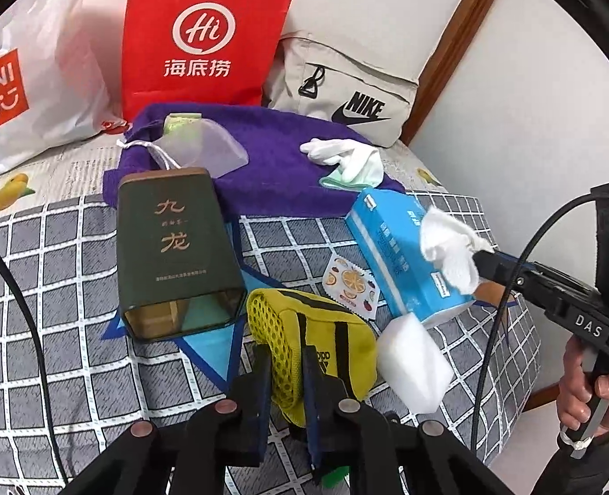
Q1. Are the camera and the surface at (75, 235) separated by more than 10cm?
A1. yes

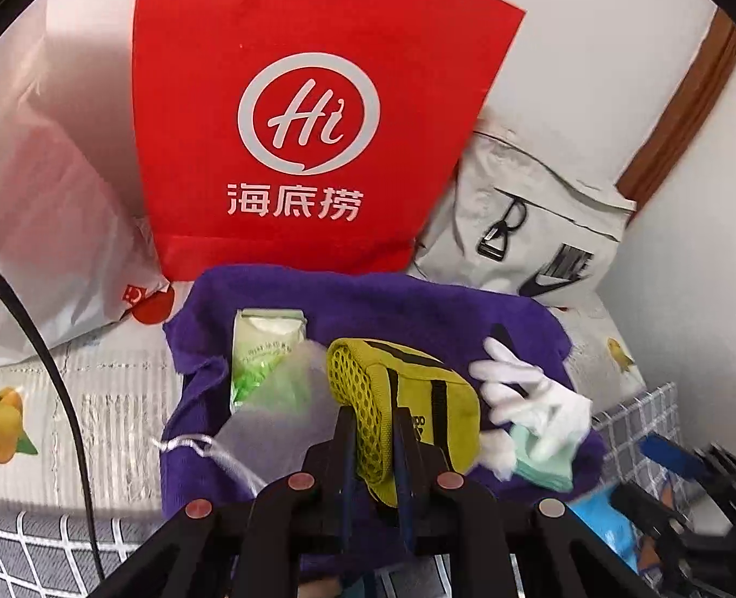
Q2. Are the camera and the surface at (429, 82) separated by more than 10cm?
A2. yes

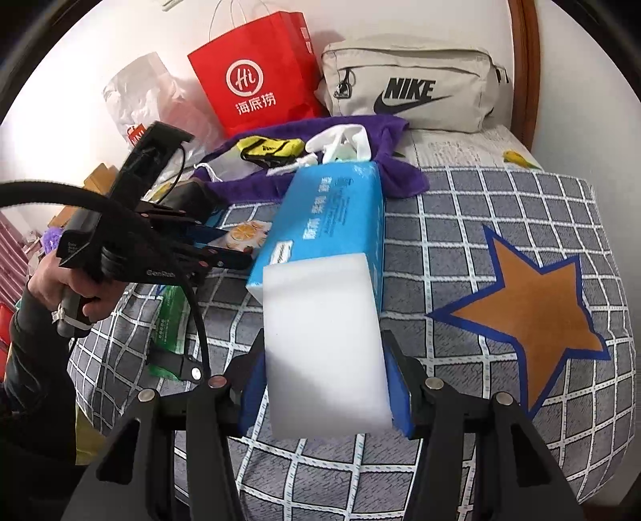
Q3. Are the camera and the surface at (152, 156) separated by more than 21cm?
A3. no

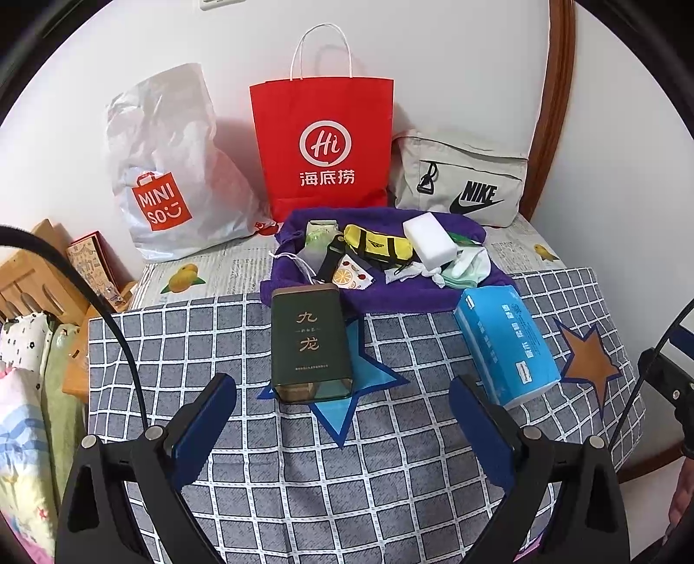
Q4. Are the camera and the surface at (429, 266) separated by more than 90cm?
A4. no

